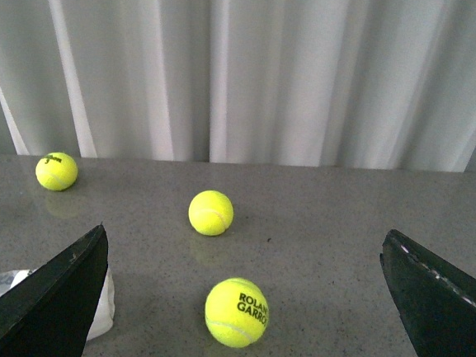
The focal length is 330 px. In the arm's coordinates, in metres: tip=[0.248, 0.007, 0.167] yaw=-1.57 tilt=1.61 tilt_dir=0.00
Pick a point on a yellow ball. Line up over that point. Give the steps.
Yellow ball: at (237, 307)
Spot straight below the gripper: below the picture
Gap right in the picture ≈ 0.010 m
Gap up in the picture ≈ 0.138 m
Picture right, in the arm's axes = (cos(yaw), sin(yaw)) = (cos(-1.57), sin(-1.57)) = (0.001, -1.000)
Picture up, in the arm's axes = (-sin(yaw), cos(yaw)) = (1.000, 0.001)
Move = gap right × picture right + gap up × picture up = 0.010 × (0.001, -1.000) + 0.138 × (1.000, 0.001) = (0.138, -0.010) m
Target = tip + move = (0.248, 0.007) + (0.138, -0.010) = (0.386, -0.003) m
Distance to move = √(0.138² + (-0.010)²) = 0.138 m
Lined up before the move (within 0.02 m)? 0.138 ≥ 0.02, so no
